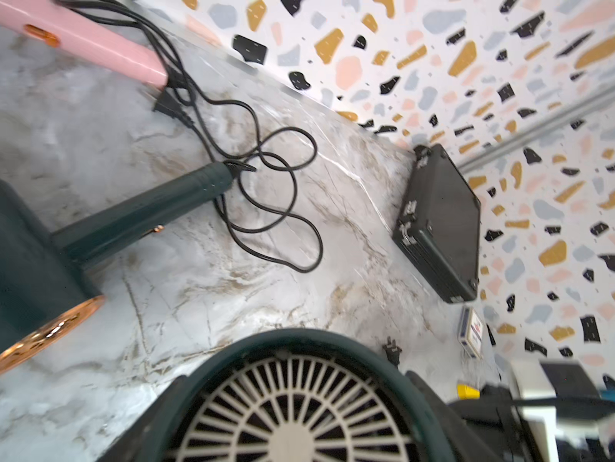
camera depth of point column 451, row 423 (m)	0.064
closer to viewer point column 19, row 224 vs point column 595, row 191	point column 19, row 224
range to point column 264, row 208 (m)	0.341
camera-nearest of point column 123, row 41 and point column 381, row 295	point column 123, row 41
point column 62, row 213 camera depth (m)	0.217
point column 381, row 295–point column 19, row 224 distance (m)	0.439
